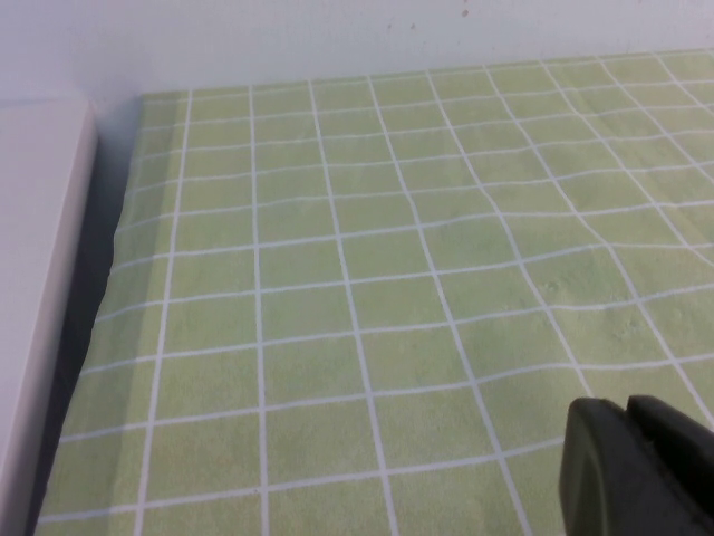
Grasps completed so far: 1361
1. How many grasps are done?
1361 grasps have been completed.
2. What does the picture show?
A green surface with a grid of white lines, with a pale strip at the left and part of a dark gripper at the lower right.
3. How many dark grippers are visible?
There is one dark gripper visible.
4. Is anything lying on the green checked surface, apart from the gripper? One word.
No
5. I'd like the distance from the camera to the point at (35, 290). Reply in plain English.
It's 38.7 centimetres away.
